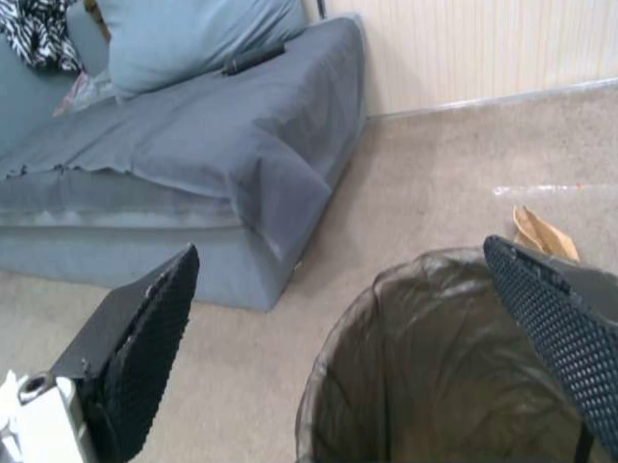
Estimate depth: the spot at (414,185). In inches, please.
Roughly 34.4 inches.
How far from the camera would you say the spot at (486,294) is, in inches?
It's 11.3 inches away.
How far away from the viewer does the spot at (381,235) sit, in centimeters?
Maybe 77.9 centimeters.
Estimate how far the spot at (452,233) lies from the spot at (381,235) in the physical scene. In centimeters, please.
About 15.2 centimeters apart.
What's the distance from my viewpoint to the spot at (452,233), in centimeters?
It's 71.1 centimeters away.
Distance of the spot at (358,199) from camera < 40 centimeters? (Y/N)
N
